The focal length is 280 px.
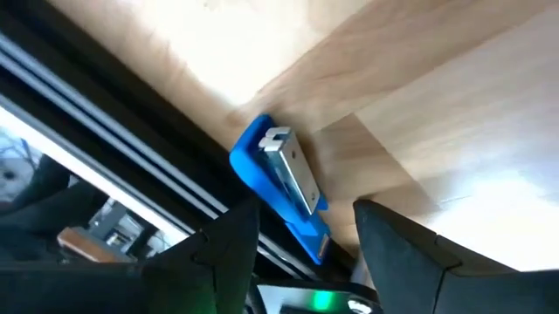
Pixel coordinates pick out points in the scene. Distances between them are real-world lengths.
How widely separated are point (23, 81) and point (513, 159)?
6.02 inches

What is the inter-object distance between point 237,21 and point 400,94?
4.5cm

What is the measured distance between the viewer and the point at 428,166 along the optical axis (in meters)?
0.083

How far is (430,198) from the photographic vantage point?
92 mm

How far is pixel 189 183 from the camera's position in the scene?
11.1 cm

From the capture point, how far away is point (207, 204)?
0.391 ft

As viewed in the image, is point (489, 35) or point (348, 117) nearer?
point (489, 35)

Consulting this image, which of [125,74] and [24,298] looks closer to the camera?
[24,298]

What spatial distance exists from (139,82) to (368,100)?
0.254ft

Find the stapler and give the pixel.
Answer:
(285, 178)

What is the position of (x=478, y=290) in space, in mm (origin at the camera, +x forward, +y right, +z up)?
(49, 34, -23)

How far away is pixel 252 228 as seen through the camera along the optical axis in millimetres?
88

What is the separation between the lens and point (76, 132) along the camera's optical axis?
0.107m

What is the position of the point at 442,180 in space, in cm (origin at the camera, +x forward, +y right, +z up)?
(8.5, 4.8, -0.6)

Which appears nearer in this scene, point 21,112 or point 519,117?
point 519,117

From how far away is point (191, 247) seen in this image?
0.213 feet

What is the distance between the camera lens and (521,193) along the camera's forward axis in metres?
0.077

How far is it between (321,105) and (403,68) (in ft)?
0.079
